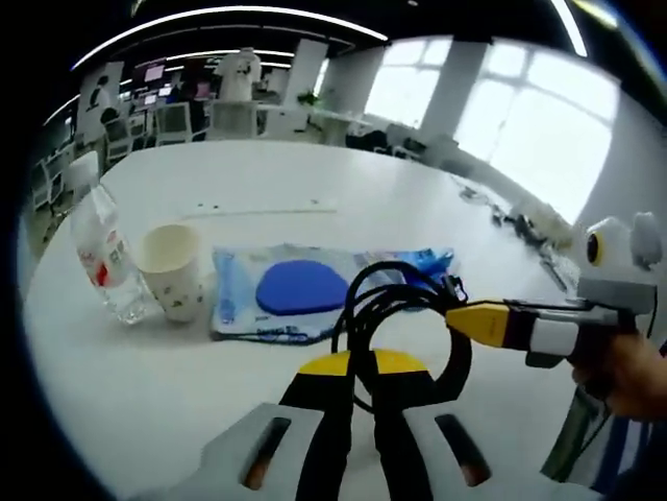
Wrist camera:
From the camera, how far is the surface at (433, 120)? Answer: Approximately 245.5 cm.
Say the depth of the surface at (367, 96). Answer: I'd say 355.9 cm.
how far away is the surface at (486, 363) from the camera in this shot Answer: About 23.8 cm.
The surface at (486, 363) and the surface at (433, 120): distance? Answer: Somewhere around 310.7 cm.
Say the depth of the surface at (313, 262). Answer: About 27.9 cm from the camera.
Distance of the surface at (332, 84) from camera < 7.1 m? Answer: Yes
